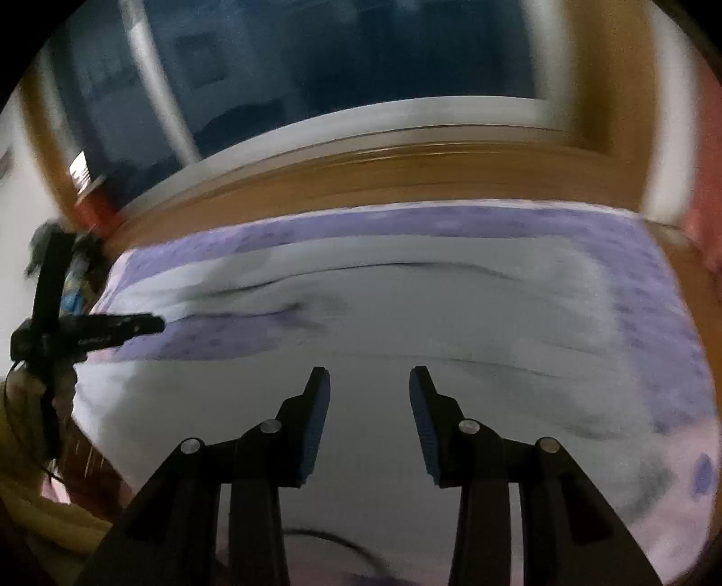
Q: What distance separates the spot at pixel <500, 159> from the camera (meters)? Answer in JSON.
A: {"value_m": 0.262}
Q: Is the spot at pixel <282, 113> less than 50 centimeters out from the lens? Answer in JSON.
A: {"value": true}
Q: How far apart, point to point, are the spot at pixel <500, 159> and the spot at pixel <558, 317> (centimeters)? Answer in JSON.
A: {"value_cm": 20.2}
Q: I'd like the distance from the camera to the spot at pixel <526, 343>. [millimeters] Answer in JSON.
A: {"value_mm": 161}
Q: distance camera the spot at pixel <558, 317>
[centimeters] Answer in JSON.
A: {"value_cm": 16.4}
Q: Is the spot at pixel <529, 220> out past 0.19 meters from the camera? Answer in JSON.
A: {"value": true}
